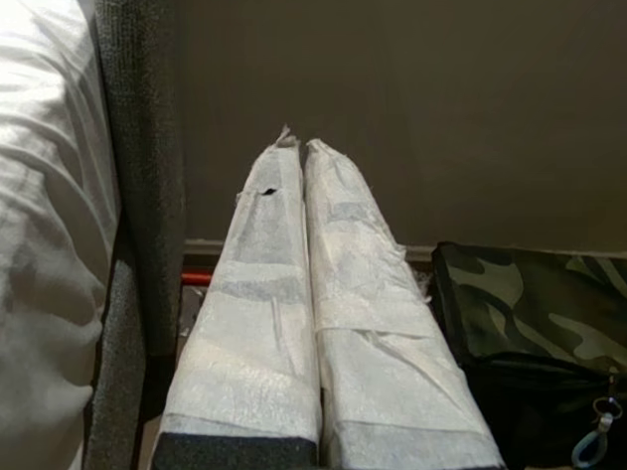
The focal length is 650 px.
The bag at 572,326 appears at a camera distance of 81.2 centimetres.
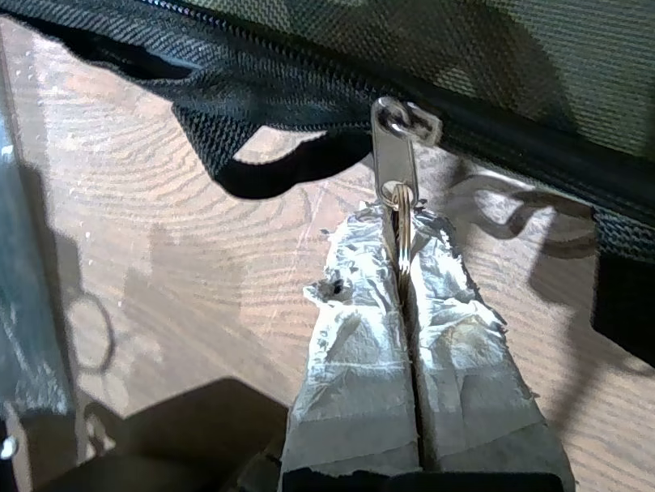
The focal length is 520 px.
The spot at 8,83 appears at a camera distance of 46.5 centimetres.
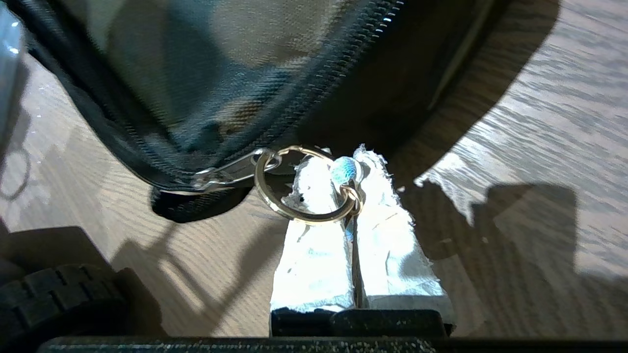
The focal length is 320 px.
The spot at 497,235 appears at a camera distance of 22.8 centimetres.
